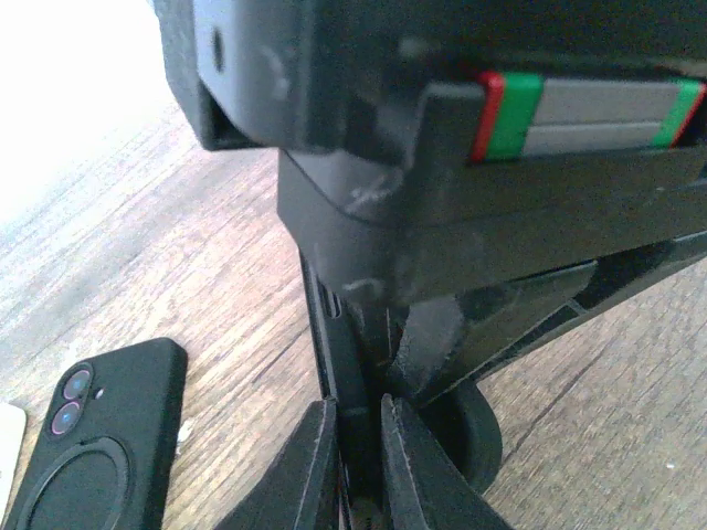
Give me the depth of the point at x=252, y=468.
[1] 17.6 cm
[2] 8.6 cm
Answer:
[1]
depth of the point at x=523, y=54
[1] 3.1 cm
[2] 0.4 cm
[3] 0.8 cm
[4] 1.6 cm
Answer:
[1]
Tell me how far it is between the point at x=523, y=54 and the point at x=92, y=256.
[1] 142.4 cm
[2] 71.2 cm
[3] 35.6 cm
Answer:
[3]
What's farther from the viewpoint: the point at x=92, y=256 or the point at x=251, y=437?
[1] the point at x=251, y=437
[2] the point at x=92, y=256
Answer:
[2]
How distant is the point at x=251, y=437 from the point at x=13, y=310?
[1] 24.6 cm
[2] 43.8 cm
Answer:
[1]
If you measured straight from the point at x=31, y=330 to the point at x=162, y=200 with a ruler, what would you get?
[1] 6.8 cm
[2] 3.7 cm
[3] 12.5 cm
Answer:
[3]
